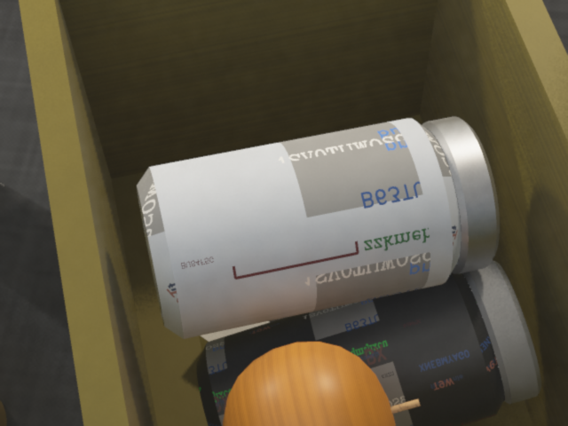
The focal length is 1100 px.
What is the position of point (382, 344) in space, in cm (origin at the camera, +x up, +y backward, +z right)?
(-5.1, -42.2, 3.8)

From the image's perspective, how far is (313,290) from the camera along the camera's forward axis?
1.307 feet

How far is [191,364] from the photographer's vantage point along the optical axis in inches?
21.12

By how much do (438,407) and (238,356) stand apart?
8.0cm

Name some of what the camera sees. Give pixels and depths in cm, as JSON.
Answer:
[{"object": "jar", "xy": [317, 223], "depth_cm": 38.9}]

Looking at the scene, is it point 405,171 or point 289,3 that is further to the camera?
point 289,3

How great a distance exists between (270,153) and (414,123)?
5.6cm

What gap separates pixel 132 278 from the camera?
560mm

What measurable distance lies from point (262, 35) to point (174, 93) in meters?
0.055

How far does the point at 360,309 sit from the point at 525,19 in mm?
130

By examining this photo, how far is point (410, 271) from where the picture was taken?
1.326ft

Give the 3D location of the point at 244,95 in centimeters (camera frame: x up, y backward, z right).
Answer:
(5.9, -55.4, -2.0)

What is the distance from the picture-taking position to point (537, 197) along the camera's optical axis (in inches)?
17.47

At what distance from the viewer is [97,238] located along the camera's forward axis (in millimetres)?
387

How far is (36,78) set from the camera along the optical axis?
16.39 inches

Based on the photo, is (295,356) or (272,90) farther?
(272,90)

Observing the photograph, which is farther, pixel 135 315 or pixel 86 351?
pixel 135 315

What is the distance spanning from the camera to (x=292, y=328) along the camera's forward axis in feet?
1.432
